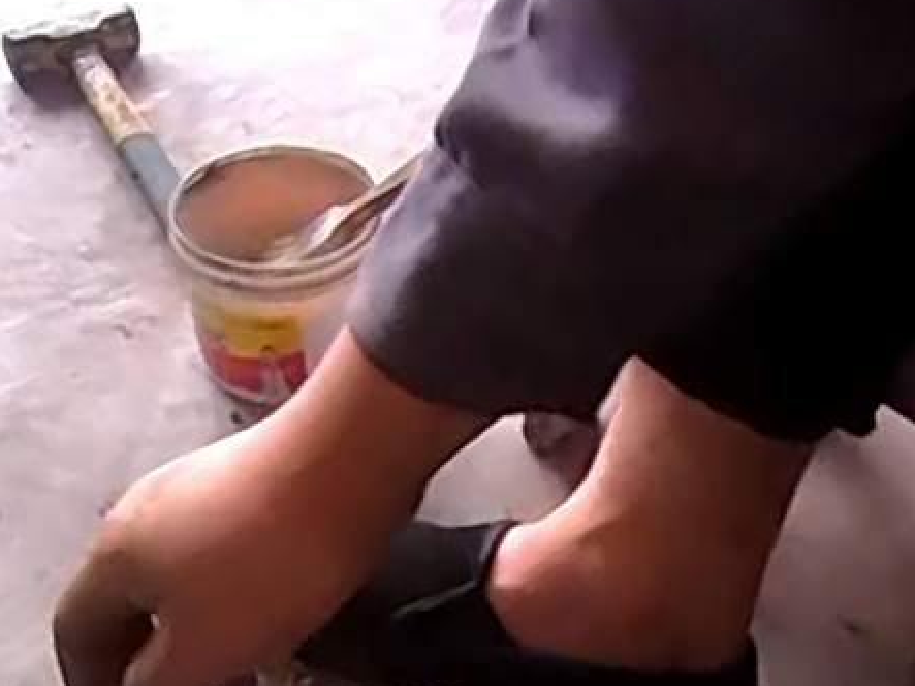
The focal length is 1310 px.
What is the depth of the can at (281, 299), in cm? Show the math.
Edge pixels: (271, 143), (271, 410)
Physical size ~ 16.0 cm
Size in pixels = 410 - 143 = 267 px
Depth = focal length * physical size / size in pixels = 1310 * 16.0 / 267 = 78.5 cm
